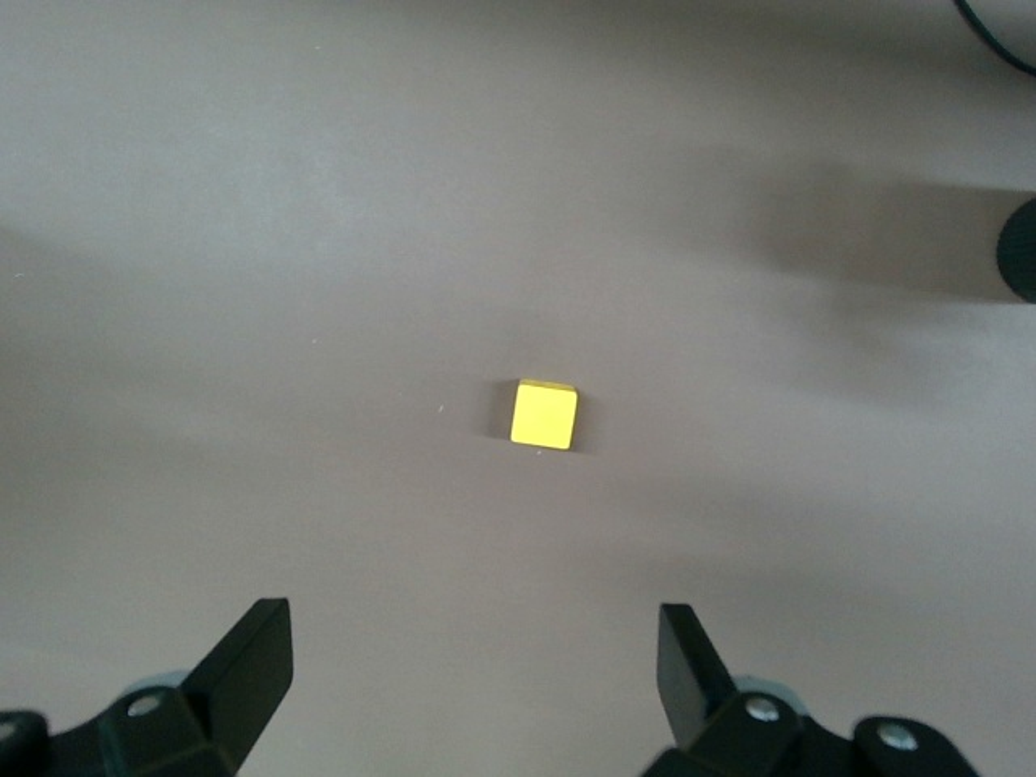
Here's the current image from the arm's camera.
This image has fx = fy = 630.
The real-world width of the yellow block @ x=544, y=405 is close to 49 mm.
